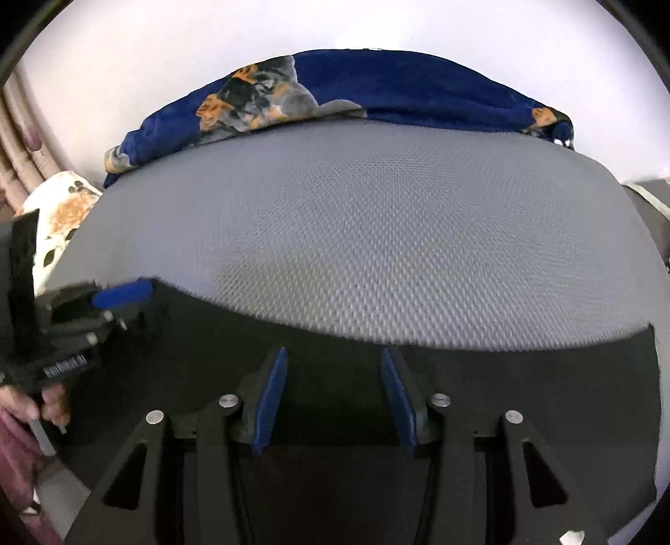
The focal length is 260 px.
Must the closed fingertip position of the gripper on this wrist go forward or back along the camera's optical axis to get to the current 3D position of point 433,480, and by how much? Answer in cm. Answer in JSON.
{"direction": "back", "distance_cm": 8.1}

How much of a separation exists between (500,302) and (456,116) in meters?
0.28

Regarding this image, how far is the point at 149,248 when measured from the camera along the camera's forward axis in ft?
0.84

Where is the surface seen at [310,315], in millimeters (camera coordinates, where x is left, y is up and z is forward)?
(15, -21, 176)

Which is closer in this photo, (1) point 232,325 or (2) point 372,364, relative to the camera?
(2) point 372,364

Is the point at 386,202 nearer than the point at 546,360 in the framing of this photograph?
No

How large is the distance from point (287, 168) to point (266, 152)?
2.74 inches

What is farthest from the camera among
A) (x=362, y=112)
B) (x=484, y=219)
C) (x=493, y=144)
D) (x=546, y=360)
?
(x=362, y=112)

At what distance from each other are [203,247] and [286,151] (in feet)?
0.57

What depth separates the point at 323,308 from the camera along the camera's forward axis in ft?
0.58

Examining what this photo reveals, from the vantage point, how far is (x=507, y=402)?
0.11 meters

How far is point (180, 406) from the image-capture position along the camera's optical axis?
0.450 feet

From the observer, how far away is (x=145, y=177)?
0.39 metres

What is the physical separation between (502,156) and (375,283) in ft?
0.83

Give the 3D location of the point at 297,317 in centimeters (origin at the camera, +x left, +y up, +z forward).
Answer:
(2.4, -2.3, 17.7)

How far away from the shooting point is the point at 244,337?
16.7 cm

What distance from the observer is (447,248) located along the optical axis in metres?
0.19

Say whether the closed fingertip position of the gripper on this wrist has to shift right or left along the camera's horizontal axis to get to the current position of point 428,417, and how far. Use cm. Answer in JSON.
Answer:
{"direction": "right", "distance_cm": 3.0}

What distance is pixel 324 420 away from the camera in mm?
119

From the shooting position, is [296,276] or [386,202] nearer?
[296,276]

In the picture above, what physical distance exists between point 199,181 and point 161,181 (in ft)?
0.39

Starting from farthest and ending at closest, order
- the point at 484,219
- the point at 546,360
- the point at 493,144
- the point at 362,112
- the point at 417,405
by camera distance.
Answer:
the point at 362,112, the point at 493,144, the point at 484,219, the point at 546,360, the point at 417,405

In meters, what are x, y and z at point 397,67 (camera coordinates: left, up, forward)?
(-0.091, 0.300, 0.256)

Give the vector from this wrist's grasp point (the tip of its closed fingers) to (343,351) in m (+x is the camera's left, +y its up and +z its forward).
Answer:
(-0.006, -0.004, 0.023)

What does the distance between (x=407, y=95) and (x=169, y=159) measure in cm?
45.4

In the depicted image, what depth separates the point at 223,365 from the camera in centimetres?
15.4

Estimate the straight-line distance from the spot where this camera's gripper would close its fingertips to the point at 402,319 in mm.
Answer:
58
